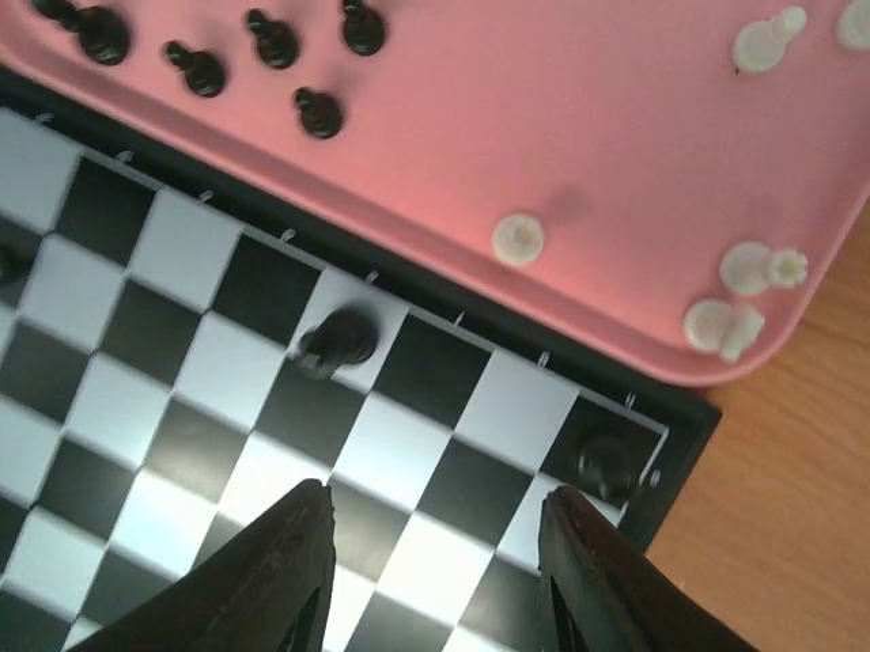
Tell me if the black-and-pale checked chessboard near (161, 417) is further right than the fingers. no
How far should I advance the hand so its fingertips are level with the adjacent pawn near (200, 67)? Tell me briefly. Approximately 0.127 metres.
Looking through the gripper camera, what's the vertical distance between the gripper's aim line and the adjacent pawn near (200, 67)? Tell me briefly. Target offset 0.073 metres up.
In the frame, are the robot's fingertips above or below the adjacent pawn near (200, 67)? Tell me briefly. The robot's fingertips appear below the adjacent pawn near (200, 67) in the frame.
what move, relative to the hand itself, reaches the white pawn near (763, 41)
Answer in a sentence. The move is 0.104 metres right, 0.081 metres up and 0.126 metres forward.
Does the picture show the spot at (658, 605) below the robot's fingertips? Yes.
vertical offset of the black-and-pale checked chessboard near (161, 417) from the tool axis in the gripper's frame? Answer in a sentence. The TCP, moving up or down in the gripper's own frame to center on the black-and-pale checked chessboard near (161, 417), needs to go 0.039 metres down.
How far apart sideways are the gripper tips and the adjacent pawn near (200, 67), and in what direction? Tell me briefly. Should be 0.083 metres left.
